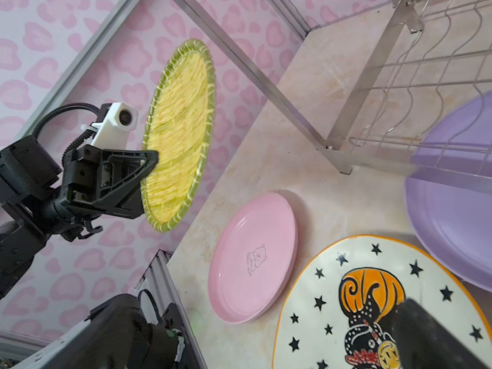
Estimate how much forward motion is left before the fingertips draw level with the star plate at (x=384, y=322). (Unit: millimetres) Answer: 116 millimetres
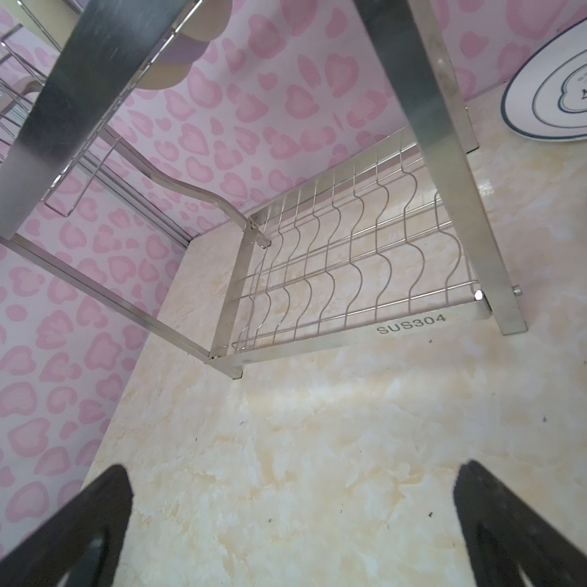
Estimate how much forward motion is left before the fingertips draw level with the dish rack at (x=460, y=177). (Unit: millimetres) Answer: 140 millimetres
